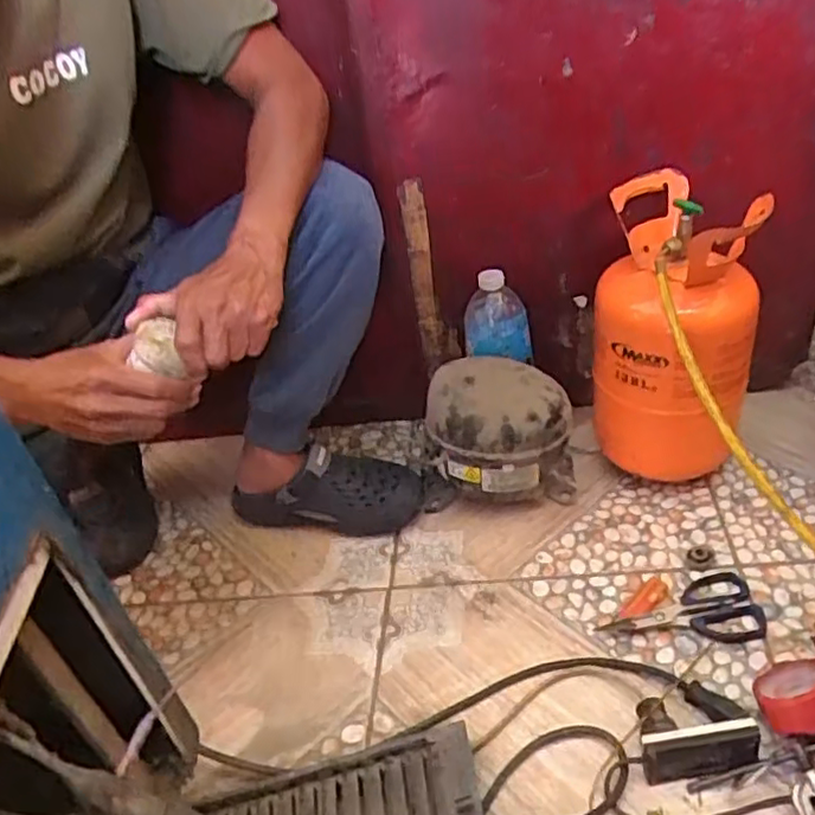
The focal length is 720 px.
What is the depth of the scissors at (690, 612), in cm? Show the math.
Edge pixels: (595, 629), (766, 627)
True size parallel to the image plane ~ 18.2 cm
Apparent size = sqrt((766 - 595)**2 + (629 - 627)**2) = 171 px
Depth = focal length * true size / apparent size = 720 * 18.2 / 171 = 76.6 cm
